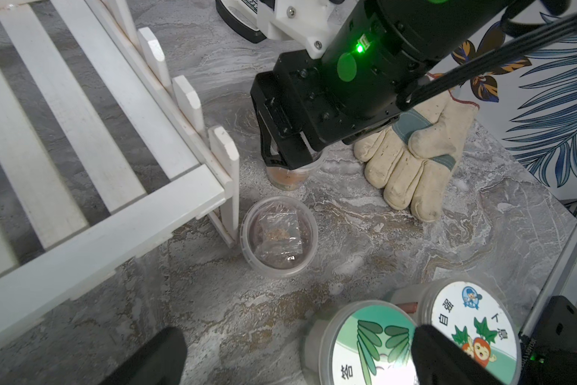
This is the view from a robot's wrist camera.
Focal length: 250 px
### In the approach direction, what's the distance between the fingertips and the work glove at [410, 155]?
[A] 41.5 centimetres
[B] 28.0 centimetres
[B] 28.0 centimetres

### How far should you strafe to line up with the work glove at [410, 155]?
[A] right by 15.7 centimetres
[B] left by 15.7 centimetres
[A] right by 15.7 centimetres

